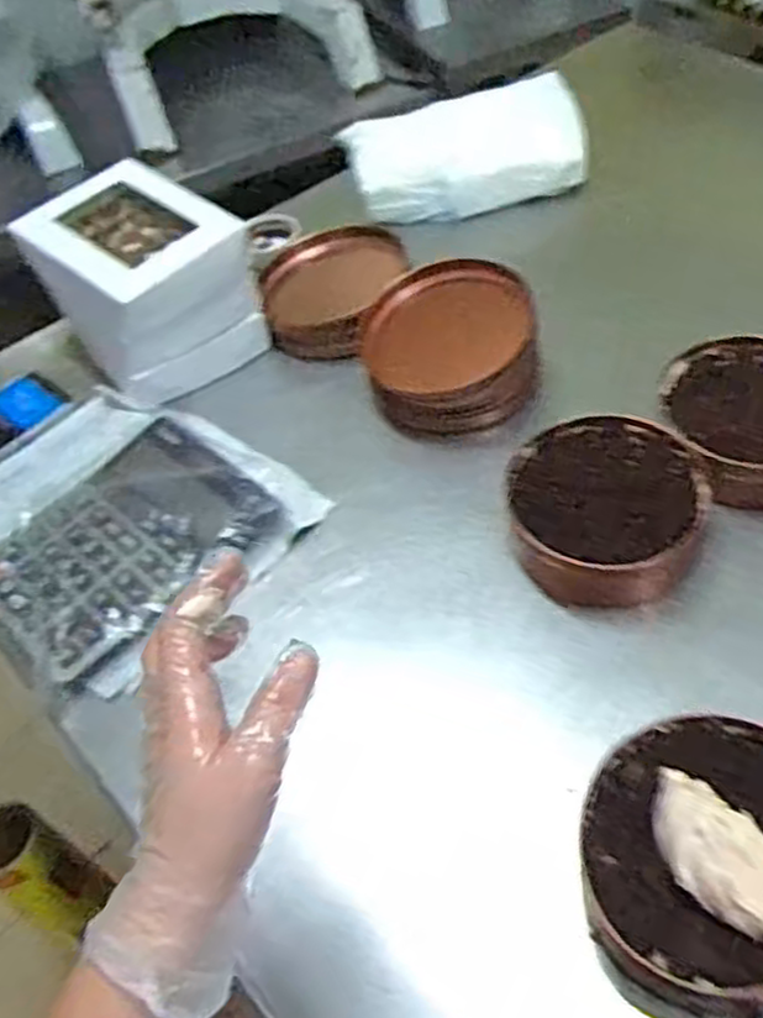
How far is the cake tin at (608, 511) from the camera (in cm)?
68.6
